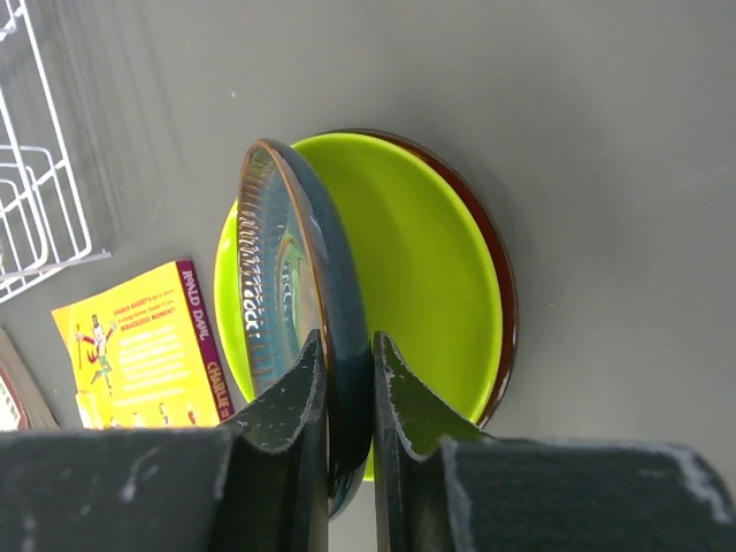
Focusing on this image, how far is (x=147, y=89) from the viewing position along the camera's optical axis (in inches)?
11.34

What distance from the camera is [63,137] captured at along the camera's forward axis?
1.123 feet

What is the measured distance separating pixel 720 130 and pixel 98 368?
1.230 feet

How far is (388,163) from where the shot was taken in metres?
0.177

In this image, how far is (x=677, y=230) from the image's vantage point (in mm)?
156

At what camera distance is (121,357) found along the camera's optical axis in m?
0.311

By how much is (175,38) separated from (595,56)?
0.773 ft

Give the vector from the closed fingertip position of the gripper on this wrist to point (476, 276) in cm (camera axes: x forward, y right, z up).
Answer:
(1.7, 4.4, 2.1)

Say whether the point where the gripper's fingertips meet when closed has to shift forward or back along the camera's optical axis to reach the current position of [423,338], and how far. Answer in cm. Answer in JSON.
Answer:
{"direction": "forward", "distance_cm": 3.9}

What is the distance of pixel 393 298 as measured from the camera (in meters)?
0.195

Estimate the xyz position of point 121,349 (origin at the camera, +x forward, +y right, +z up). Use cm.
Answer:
(31.0, -17.1, -4.8)

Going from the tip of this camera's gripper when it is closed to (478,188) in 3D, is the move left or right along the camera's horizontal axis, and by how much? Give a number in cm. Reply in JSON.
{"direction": "right", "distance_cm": 5.0}

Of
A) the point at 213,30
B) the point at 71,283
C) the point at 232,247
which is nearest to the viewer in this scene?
the point at 232,247

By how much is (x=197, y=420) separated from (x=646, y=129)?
277 millimetres

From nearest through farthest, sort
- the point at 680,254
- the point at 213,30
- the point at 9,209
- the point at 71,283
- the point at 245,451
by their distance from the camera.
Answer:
the point at 245,451 < the point at 680,254 < the point at 213,30 < the point at 71,283 < the point at 9,209

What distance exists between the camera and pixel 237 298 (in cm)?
23.5

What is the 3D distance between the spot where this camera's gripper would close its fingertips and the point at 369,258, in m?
0.058

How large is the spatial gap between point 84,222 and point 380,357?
0.316 m

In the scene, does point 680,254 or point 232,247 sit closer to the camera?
point 680,254

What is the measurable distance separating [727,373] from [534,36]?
0.461 feet

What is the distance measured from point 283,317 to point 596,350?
13.6 centimetres

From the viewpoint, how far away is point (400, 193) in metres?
0.180

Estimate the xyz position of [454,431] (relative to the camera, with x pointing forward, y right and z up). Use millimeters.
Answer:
(73, 14, -25)

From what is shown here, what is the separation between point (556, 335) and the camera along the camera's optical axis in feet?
0.591

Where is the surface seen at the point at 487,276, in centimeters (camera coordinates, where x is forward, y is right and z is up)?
(16.3, 4.3, 0.1)

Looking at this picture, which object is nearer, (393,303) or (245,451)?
(245,451)
